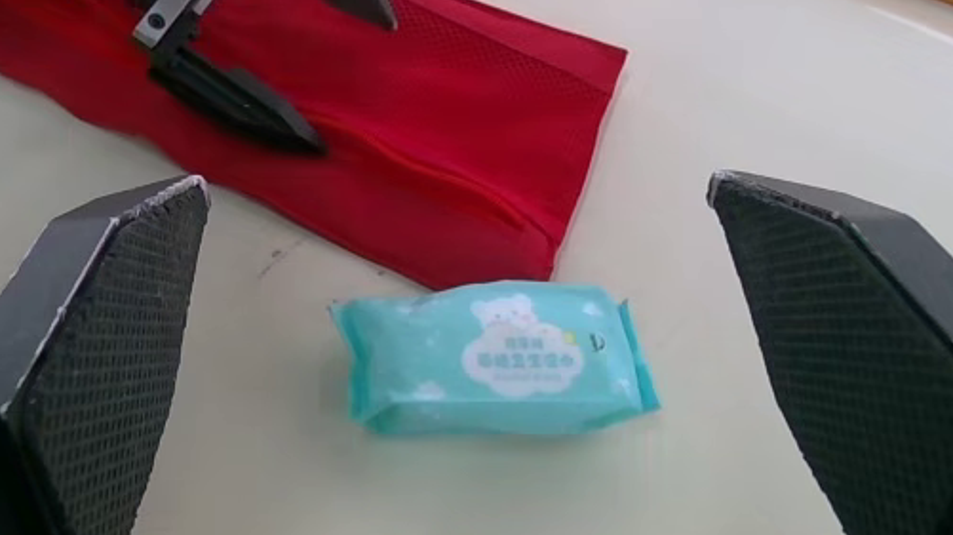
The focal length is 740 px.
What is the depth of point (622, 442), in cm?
23.0
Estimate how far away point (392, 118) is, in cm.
31.7
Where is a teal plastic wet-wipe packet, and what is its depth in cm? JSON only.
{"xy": [495, 358], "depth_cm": 22.2}
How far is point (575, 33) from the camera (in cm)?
39.6
